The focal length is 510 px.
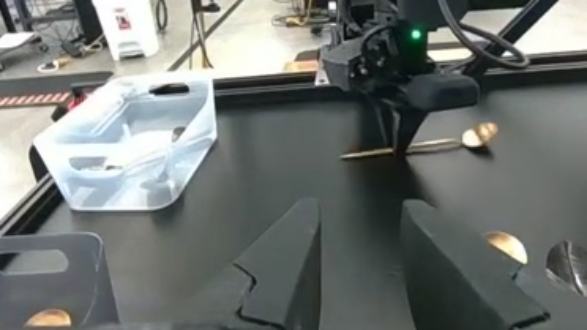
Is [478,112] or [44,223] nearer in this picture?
[44,223]

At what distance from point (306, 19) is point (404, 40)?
3.615 meters

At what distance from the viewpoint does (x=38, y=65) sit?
12.681 feet

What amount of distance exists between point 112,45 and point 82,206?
3452 millimetres

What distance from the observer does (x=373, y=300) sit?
0.383m

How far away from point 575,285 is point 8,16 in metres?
4.951

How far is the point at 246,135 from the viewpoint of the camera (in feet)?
2.127

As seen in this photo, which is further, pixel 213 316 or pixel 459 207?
pixel 459 207

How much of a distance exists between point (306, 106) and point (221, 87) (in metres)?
0.150

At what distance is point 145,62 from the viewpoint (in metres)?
3.624

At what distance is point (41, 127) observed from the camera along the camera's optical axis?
291.6 cm

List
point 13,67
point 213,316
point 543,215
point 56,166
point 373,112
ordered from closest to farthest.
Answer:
1. point 213,316
2. point 543,215
3. point 56,166
4. point 373,112
5. point 13,67

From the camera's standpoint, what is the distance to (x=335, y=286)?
0.402 metres

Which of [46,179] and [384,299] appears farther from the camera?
[46,179]

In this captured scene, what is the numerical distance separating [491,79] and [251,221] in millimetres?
410

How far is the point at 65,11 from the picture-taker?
4.481 meters

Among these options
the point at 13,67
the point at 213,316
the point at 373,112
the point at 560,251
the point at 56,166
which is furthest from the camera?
the point at 13,67

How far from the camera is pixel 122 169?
1.659ft

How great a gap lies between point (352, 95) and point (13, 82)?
3572 millimetres

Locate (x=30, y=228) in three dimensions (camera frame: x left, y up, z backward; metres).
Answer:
(0.263, -0.063, -0.527)

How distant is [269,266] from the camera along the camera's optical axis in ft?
0.247

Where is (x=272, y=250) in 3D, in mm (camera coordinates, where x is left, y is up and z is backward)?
(3, -13, -81)

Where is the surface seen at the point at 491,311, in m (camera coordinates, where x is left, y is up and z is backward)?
(-0.024, -0.018, -0.062)
